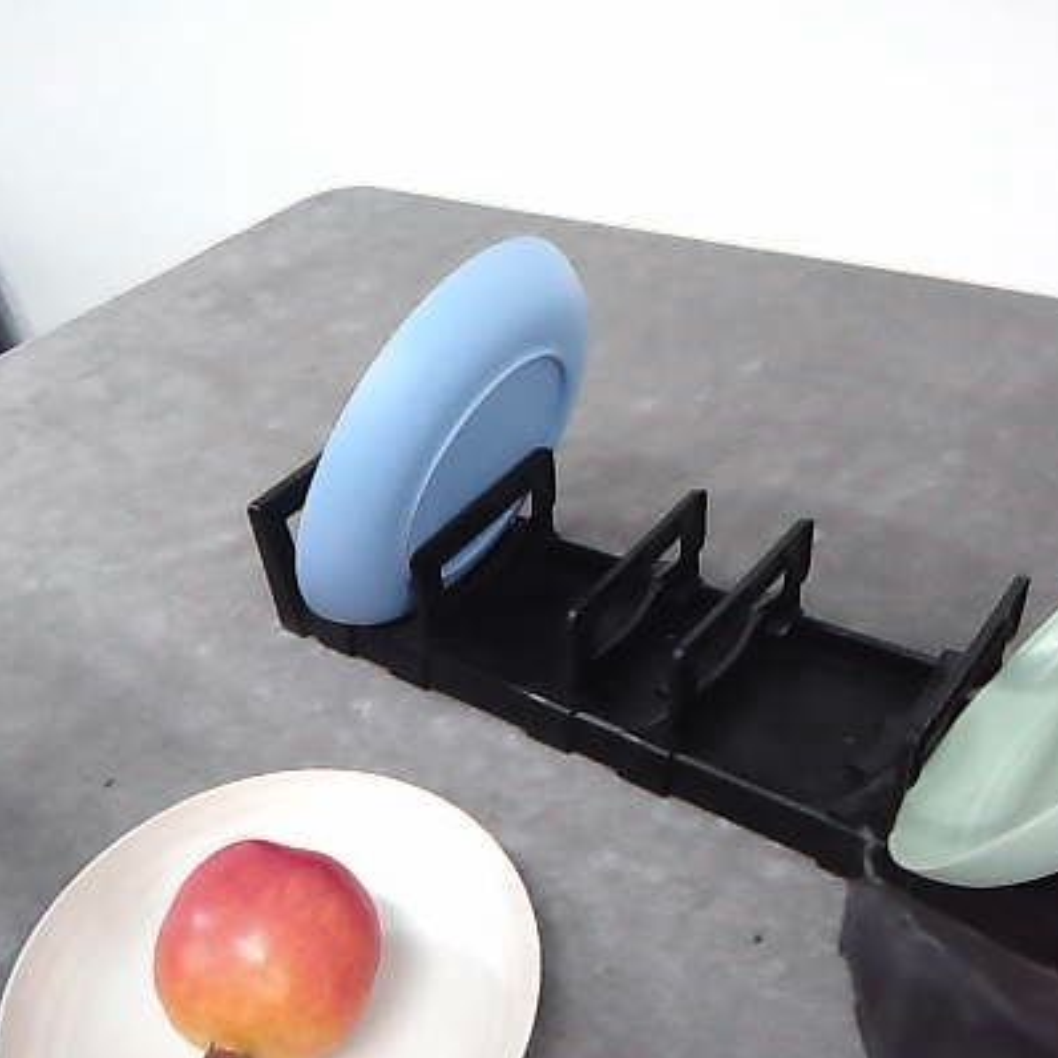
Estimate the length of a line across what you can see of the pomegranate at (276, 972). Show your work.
True span ≈ 7.8 cm
Edges: (216, 851), (318, 1056)
Span in pixels = √((318 - 216)² + (1056 - 851)²) = 229 px
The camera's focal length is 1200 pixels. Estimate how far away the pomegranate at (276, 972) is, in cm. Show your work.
Distance = focal length × true span / span in pixels = 1200 × 7.8 / 229 = 40.9 cm
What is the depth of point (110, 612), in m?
0.671
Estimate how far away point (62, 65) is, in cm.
132.7
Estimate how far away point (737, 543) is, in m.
0.624
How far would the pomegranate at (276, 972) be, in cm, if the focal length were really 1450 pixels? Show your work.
Distance = focal length × true span / span in pixels = 1450 × 7.8 / 229 = 49.4 cm
